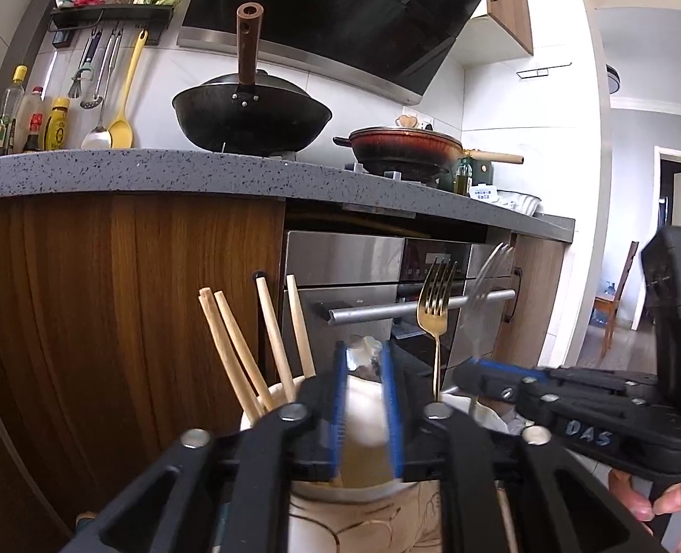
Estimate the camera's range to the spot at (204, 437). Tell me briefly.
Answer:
The distance between the lens and the spot at (204, 437) is 7.3 centimeters.
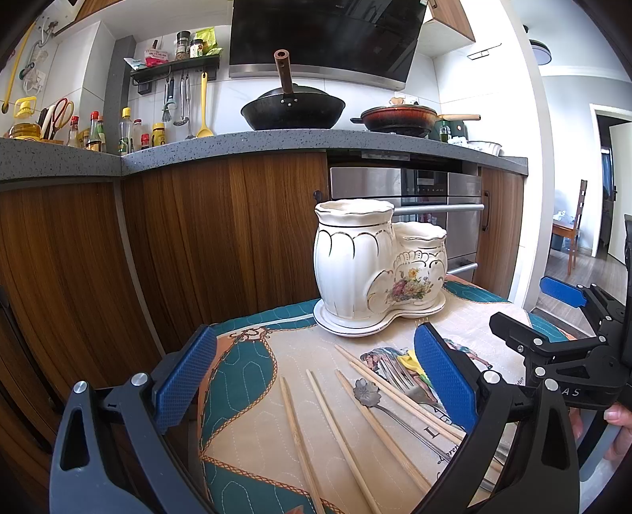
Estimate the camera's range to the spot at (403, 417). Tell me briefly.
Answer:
The distance between the lens and the spot at (403, 417) is 16.6 centimeters.
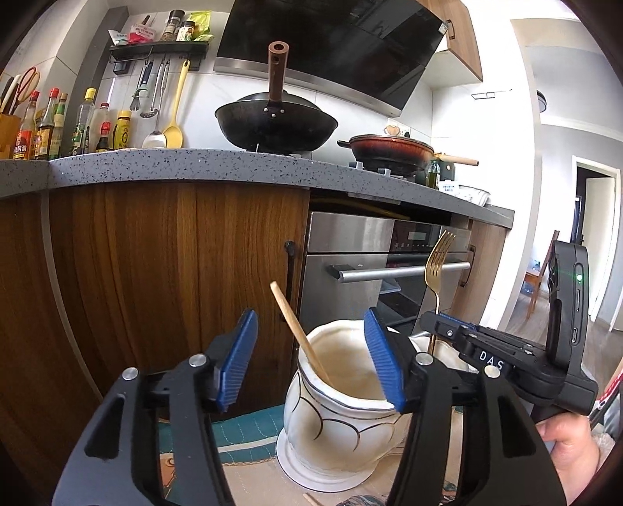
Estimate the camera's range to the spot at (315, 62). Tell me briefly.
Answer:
The distance between the lens and the spot at (315, 62) is 73.3 centimeters.
